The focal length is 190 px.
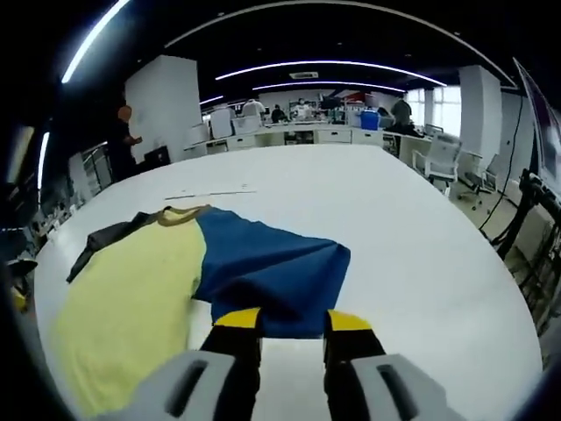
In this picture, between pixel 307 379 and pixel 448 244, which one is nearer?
pixel 307 379

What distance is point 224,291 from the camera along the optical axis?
0.163 meters

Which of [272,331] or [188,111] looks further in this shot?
[188,111]

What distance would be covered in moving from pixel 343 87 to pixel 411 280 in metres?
6.536

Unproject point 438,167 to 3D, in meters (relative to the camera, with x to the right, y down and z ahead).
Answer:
(1.680, -0.651, 1.512)

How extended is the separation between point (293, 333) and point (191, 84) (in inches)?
152.73

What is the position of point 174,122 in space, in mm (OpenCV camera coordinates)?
(-1838, -1646, 2182)

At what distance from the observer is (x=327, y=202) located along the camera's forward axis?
0.331 meters

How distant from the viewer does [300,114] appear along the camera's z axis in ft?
16.075

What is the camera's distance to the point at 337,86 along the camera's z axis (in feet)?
15.088

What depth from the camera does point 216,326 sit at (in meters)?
0.078

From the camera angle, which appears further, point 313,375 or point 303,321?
point 303,321

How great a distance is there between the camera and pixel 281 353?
0.400 feet

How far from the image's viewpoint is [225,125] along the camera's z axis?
6.797 ft

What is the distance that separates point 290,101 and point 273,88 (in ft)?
2.440

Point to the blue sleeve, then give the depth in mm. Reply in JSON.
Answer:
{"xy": [276, 267], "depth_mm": 176}

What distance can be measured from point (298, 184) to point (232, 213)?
0.173 m

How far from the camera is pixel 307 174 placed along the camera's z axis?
47.6 centimetres
